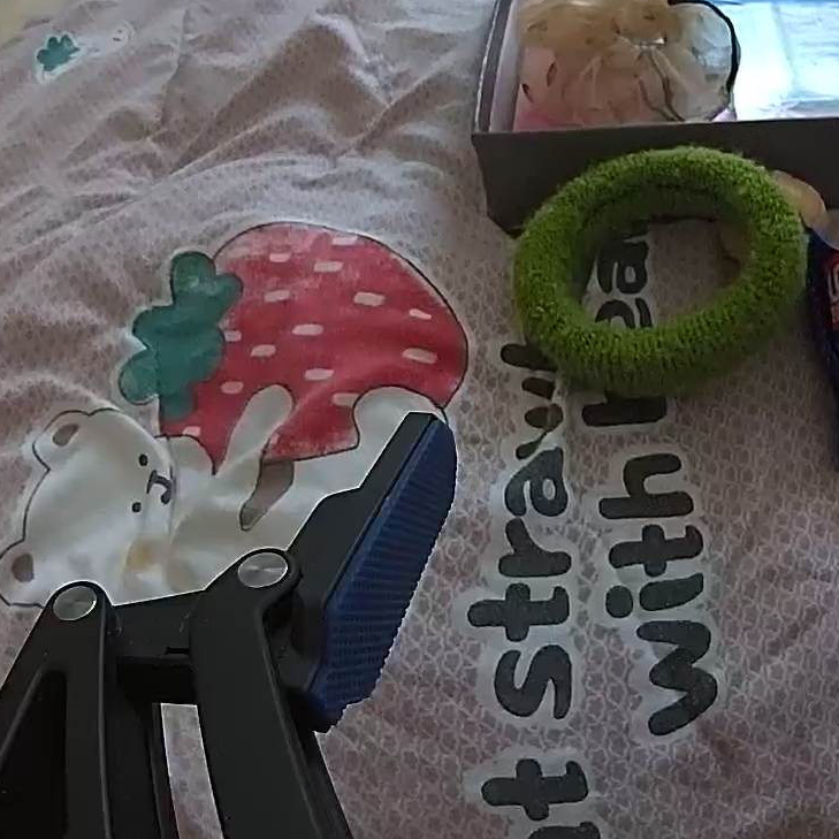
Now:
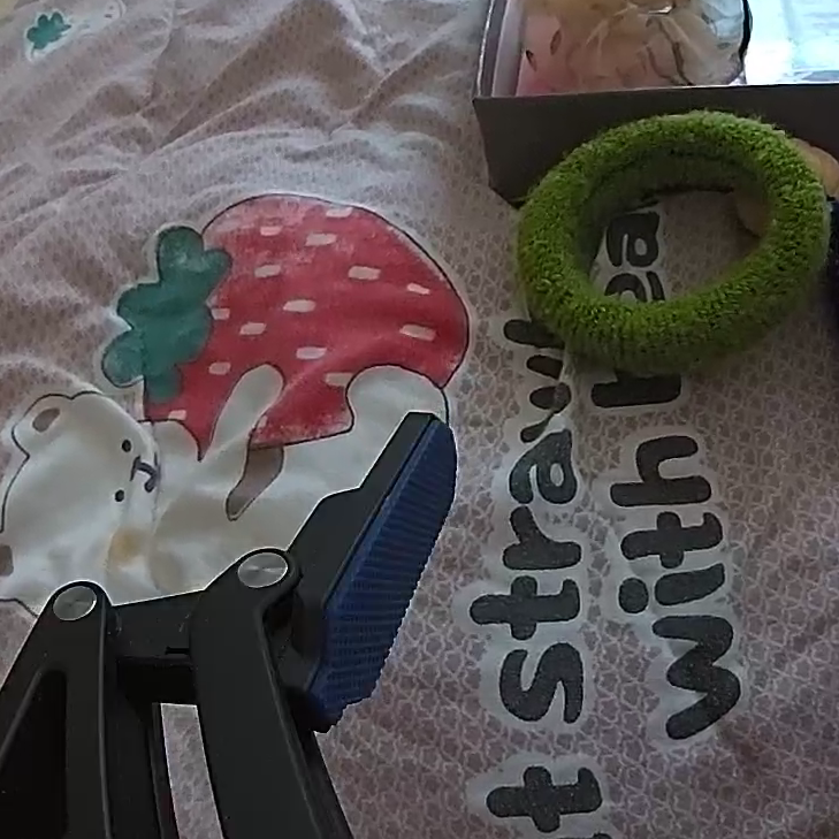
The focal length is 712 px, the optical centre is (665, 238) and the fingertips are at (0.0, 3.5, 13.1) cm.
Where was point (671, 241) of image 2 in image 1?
[660, 269]
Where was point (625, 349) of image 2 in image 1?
[614, 373]
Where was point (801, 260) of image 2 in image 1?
[778, 290]
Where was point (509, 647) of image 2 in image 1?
[504, 648]
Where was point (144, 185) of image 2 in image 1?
[157, 211]
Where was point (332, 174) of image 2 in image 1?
[337, 202]
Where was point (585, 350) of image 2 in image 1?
[576, 373]
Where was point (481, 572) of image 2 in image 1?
[478, 579]
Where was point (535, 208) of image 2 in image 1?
[531, 239]
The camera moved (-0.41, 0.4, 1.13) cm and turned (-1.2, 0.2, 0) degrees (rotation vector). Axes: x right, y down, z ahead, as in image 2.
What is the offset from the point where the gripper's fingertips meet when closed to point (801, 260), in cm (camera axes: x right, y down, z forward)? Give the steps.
In image 1: (778, 290)
Lens distortion: small
Corrected for the turn = (778, 290) rotated by (1.2, -0.2, 0) degrees = (775, 275)
Shift in x = 775 - 801 = -26 px
Pixels from centre = 775 - 665 = 110 px
Depth = (focal length × move right - pixels from centre × move ahead) / shift = (712 × (-0.41) - 110 × 1.13) / (-26) = (-291.92 - 124.3) / (-26) = -416.22 / (-26) = 16.0 cm
Right of the camera = (x - centre x) × depth / focal length = (801 - 665) × 16.0 / 712 = 3.1 cm
Down from the camera = (y - centre y) × depth / focal length = (260 - 238) × 16.0 / 712 = 0.5 cm
From the fingertips = (right, down, depth) - fingertips = (3.1, 0.5, 16.0) - (0.0, 3.5, 13.1) = (3.1, -3.0, 2.9) cm
Between the fingers? no
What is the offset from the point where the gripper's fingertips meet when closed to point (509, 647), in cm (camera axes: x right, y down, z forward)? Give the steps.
In image 1: (504, 648)
Lens distortion: too large to triangulate
Depth by eye ≈ 12.4 cm
Right of the camera ≈ -3.2 cm
Down from the camera ≈ 8.2 cm
From the fingertips = (right, down, depth) - fingertips = (-3.2, 8.2, 12.4) - (0.0, 3.5, 13.1) = (-3.2, 4.7, -0.7) cm
Between the fingers? no
